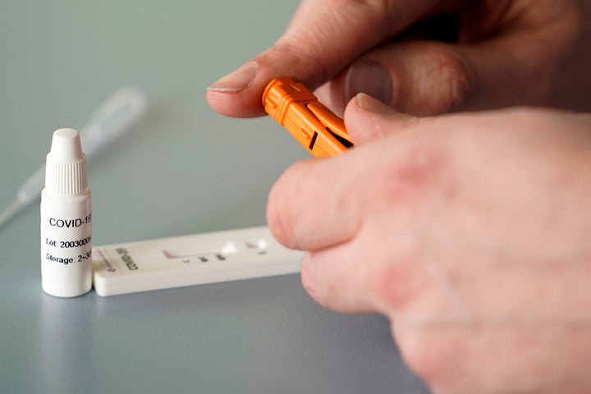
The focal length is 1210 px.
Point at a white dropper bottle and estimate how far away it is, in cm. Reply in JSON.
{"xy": [66, 219], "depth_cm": 38.2}
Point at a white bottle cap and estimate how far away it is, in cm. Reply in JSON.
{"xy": [66, 164], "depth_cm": 37.9}
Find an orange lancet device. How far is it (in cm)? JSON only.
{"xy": [305, 117], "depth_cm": 38.5}
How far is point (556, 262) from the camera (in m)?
0.289
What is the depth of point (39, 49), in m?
0.552
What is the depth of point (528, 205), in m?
0.292
